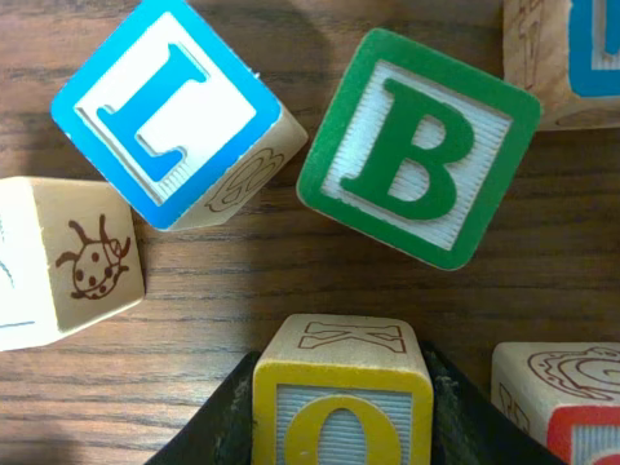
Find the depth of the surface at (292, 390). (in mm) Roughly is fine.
71
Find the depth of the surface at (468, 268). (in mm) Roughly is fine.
94
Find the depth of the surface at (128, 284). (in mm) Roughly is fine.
98
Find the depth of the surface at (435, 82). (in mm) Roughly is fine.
64
